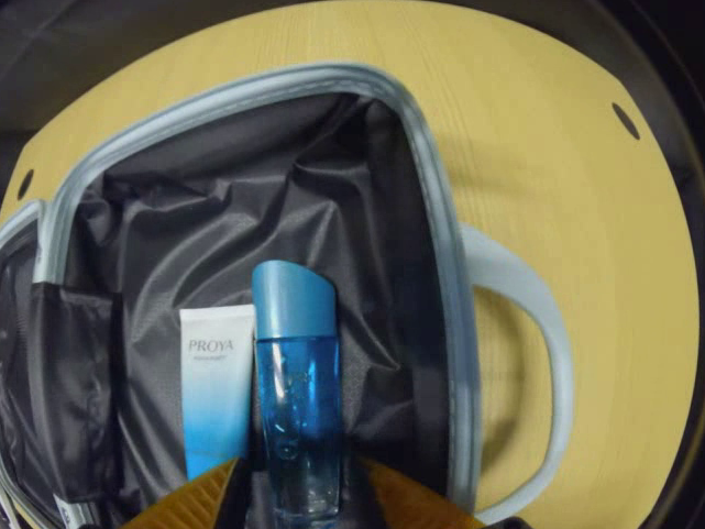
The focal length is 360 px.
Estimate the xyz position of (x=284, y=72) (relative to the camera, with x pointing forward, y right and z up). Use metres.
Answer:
(0.154, -0.027, 0.111)

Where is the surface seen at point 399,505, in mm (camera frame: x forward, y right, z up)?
(82, 17, -77)

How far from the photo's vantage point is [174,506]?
7.2 cm

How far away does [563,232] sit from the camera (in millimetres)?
213

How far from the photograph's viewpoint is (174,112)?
16.5cm

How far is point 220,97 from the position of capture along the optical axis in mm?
161

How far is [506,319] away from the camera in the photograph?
20.8 centimetres

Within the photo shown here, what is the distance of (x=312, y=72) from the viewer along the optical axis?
0.15m

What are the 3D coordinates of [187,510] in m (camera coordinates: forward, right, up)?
(0.071, -0.045, -0.078)

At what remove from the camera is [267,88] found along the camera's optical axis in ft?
0.52

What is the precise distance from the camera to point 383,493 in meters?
0.09

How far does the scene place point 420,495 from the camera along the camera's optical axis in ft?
0.29
